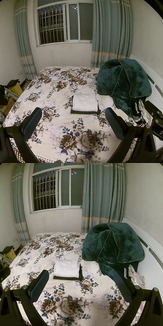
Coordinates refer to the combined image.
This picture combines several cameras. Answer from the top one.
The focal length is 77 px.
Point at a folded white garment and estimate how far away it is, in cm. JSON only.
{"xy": [84, 103], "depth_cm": 57.6}
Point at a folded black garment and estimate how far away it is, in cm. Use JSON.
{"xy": [85, 112], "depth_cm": 57.1}
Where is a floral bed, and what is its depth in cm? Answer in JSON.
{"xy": [60, 90], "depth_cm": 81.1}
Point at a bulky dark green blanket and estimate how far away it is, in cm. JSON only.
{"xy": [122, 84], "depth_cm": 64.3}
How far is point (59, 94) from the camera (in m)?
0.76
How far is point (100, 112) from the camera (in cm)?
57.6
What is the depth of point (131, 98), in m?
0.57
